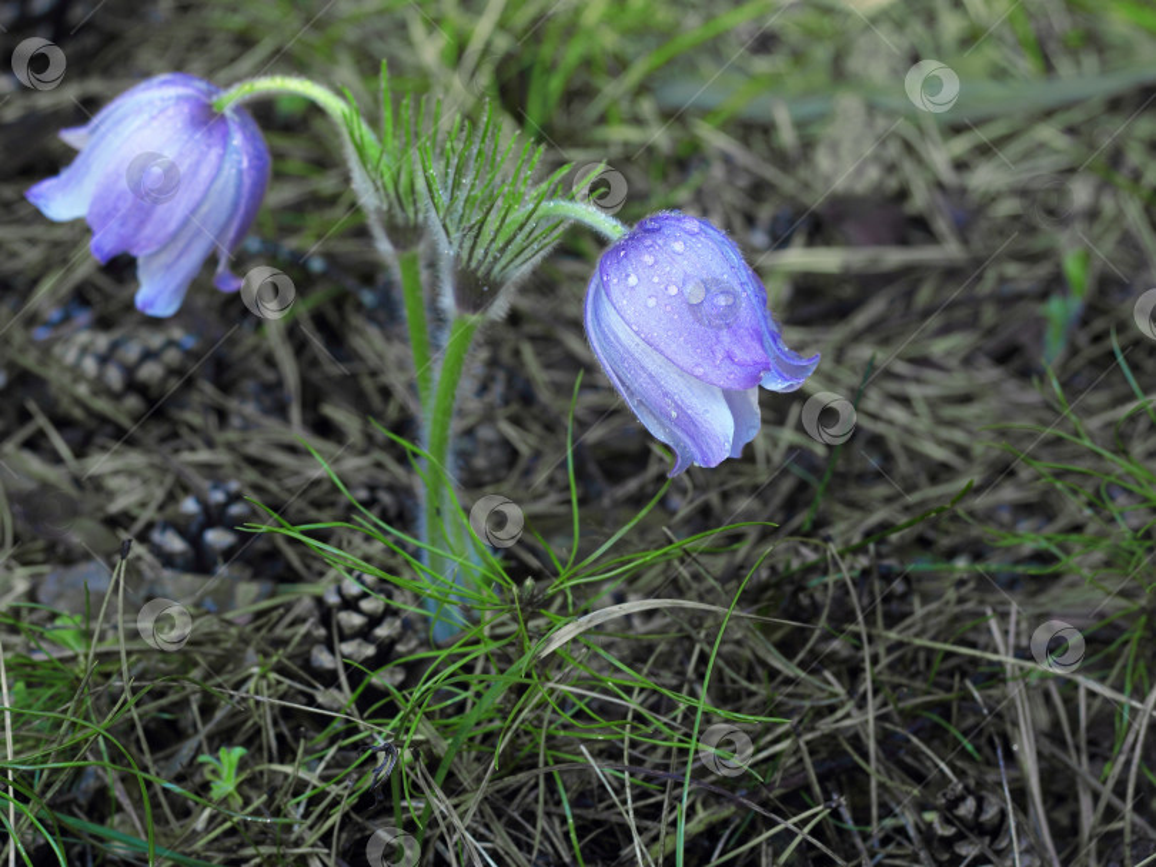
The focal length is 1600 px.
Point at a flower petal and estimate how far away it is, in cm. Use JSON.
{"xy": [660, 388], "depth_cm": 32.8}
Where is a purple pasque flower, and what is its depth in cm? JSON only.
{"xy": [688, 337], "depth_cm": 32.2}
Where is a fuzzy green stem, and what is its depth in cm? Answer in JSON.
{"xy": [438, 471], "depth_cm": 36.6}
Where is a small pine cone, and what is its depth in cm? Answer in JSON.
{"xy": [126, 364], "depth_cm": 42.7}
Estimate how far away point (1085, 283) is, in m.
0.472
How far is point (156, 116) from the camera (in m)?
0.360
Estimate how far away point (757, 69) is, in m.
0.535
